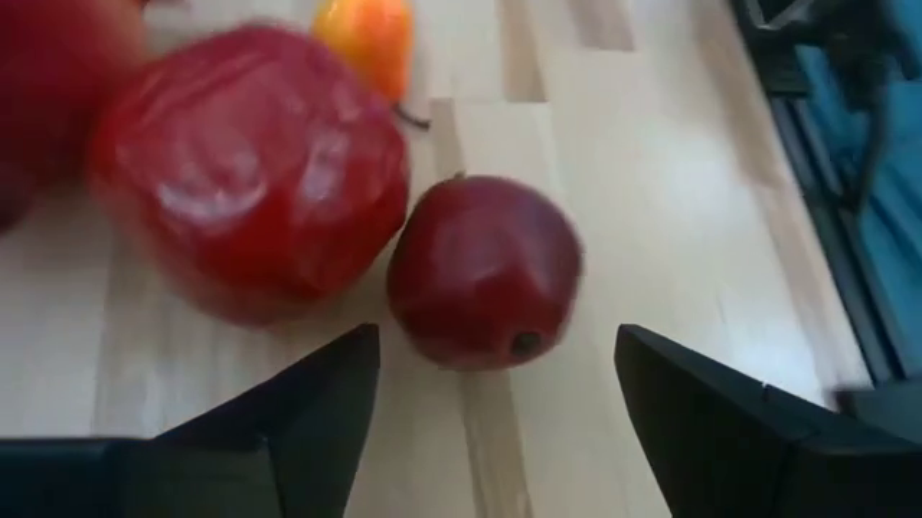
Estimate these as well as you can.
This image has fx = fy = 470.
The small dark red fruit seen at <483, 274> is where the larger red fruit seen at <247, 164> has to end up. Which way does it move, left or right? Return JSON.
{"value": "right"}
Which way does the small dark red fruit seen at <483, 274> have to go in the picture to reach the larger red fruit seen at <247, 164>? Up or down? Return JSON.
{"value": "up"}
